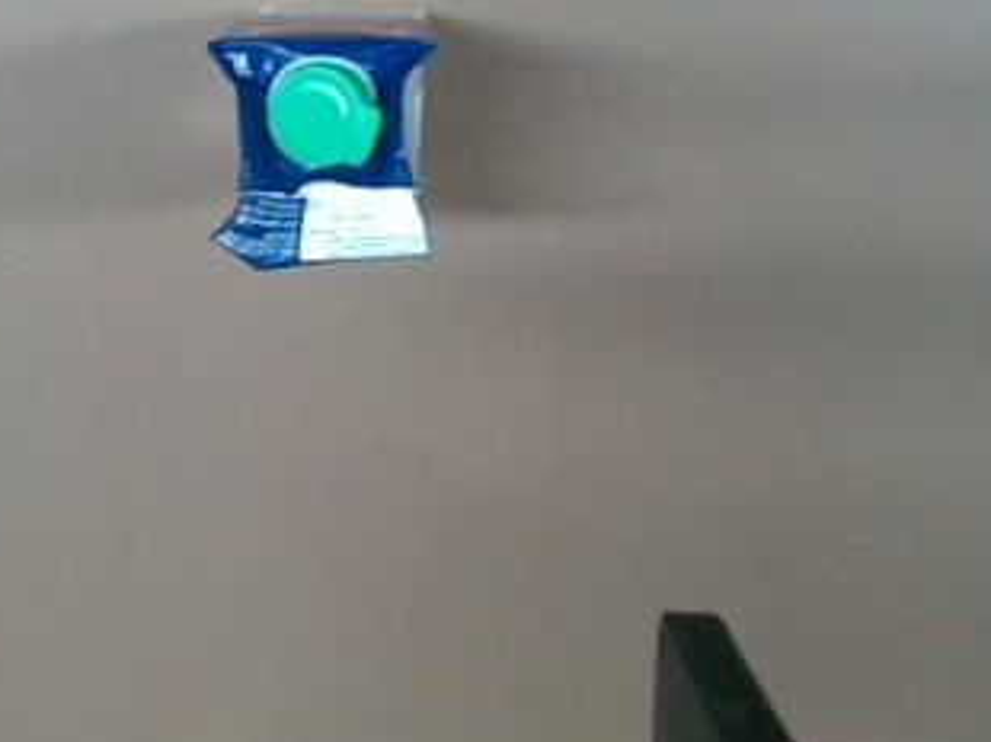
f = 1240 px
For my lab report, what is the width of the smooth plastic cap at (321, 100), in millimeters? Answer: I'd say 34mm.
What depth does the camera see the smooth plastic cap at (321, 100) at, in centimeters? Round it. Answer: Estimated at 37cm.
